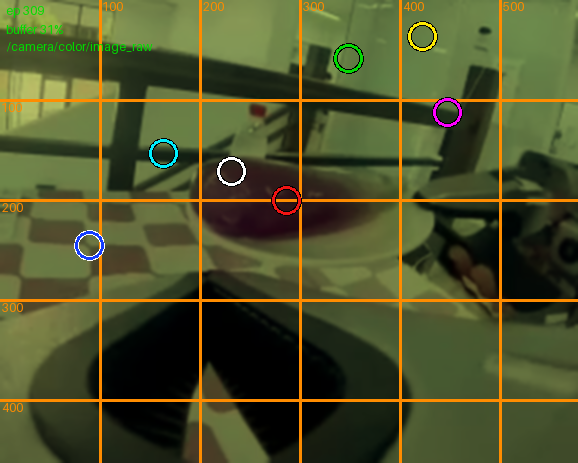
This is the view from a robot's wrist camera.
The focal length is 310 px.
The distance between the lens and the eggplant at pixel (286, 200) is 158 mm.
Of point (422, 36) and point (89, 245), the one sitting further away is point (422, 36).
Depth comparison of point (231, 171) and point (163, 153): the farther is point (163, 153).
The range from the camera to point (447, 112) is 1290 mm.
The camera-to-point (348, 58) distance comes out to 4057 mm.
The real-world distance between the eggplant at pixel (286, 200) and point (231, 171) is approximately 31 mm.
